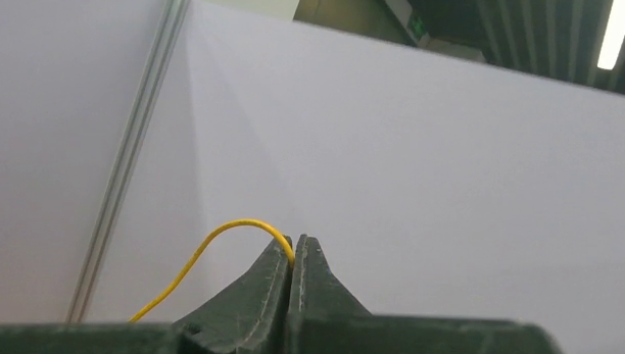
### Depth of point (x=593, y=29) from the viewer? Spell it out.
three hundred fifty-seven centimetres

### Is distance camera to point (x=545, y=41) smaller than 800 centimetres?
yes

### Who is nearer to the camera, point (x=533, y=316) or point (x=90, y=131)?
point (x=533, y=316)

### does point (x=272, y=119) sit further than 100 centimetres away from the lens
no

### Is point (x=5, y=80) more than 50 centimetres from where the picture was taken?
yes

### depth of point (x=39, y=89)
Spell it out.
seventy-nine centimetres

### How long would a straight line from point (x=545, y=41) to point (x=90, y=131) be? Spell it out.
four hundred centimetres

